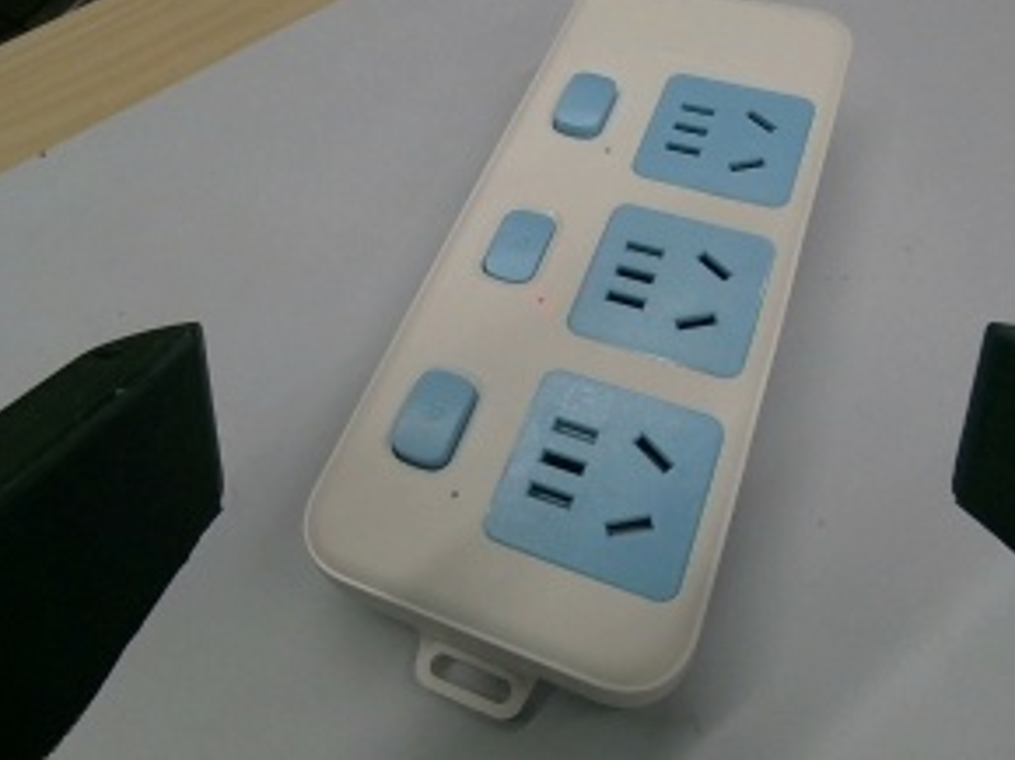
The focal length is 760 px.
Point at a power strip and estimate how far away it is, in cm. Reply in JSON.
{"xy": [523, 499], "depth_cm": 13.2}
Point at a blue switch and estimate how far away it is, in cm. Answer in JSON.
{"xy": [435, 411], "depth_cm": 14.0}
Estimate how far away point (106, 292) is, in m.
0.198
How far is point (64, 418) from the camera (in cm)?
6.9
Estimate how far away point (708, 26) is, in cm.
19.1
